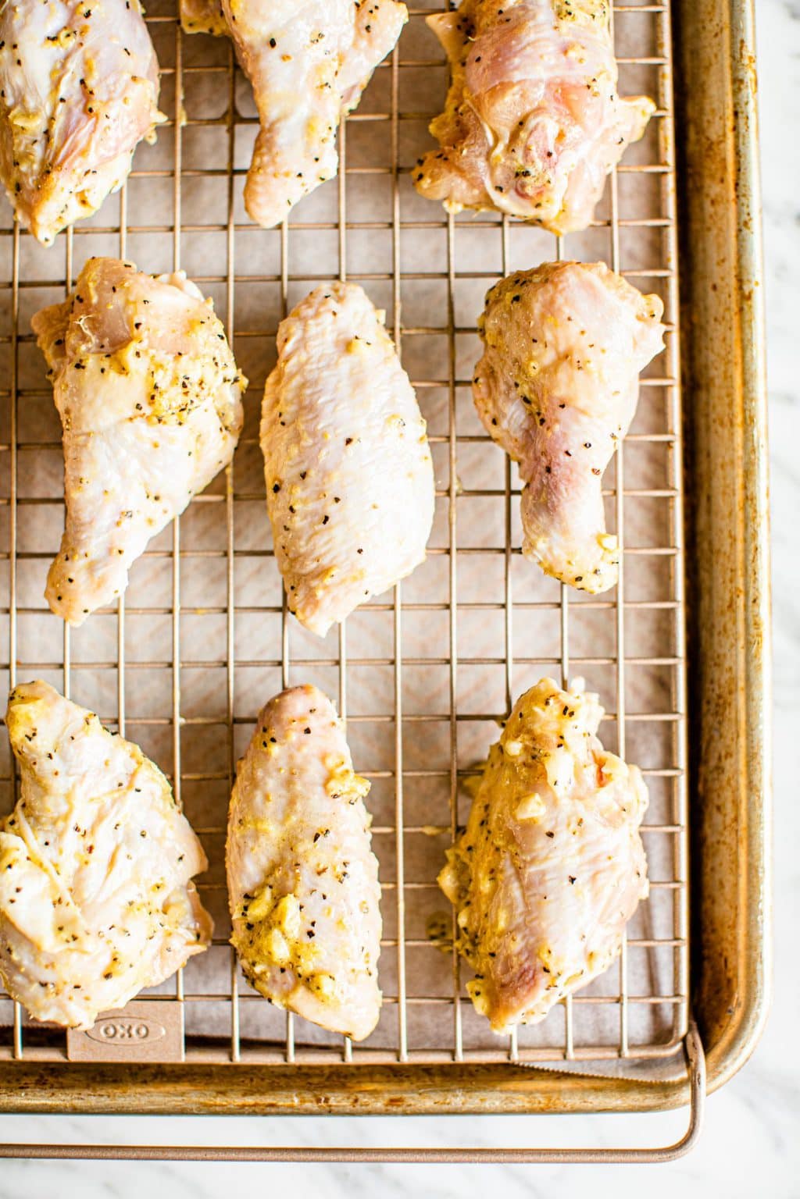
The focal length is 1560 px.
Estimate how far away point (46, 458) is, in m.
0.390
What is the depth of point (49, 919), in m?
0.357
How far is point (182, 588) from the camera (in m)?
0.392
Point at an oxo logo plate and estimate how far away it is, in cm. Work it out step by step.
Pixel: (132, 1033)
Opposite edges: (67, 1047), (183, 1024)
Size in the image = sqrt((183 - 67)^2 + (1047 - 1024)^2) = 118 px
Actual size ≈ 2.8 cm
Distance = focal length * actual size / size in the image = 1560 * 2.8 / 118 = 37.0 cm
